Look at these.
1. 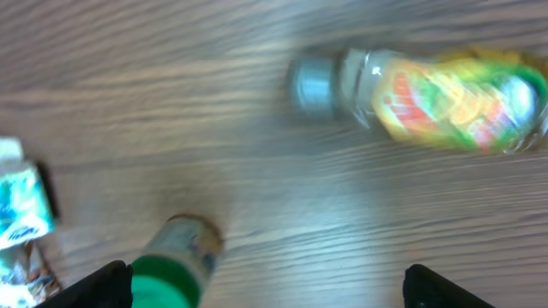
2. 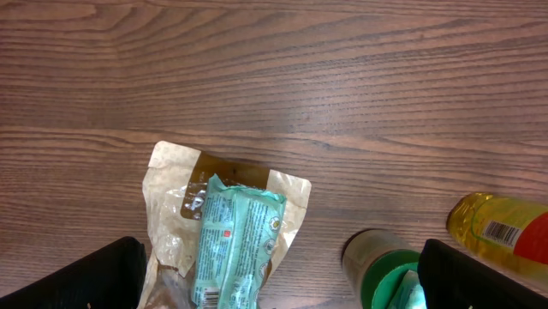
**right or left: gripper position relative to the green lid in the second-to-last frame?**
Right.

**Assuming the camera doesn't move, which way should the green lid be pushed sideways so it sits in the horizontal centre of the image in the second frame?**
Left.

